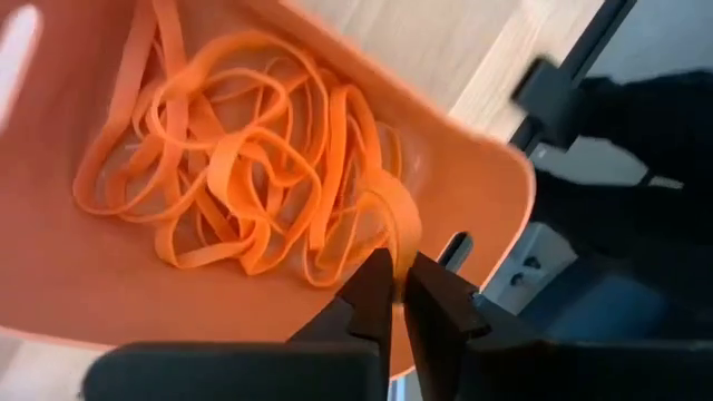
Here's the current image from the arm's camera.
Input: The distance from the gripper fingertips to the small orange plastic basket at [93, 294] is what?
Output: Close to 8.8 cm.
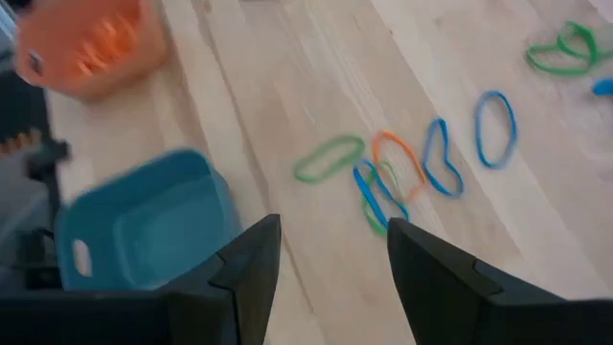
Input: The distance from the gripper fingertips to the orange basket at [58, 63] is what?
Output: Close to 45.0 cm.
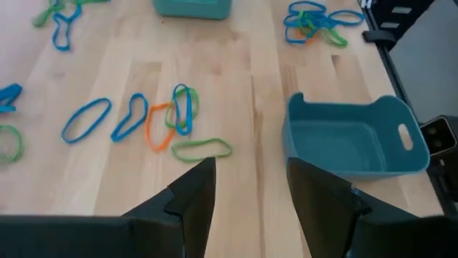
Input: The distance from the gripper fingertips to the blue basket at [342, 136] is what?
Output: Close to 25.7 cm.
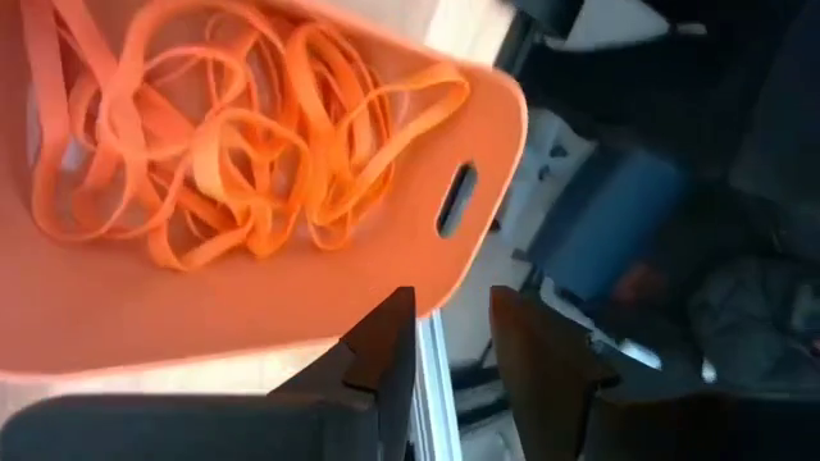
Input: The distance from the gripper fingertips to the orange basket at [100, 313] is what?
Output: Close to 10.0 cm.
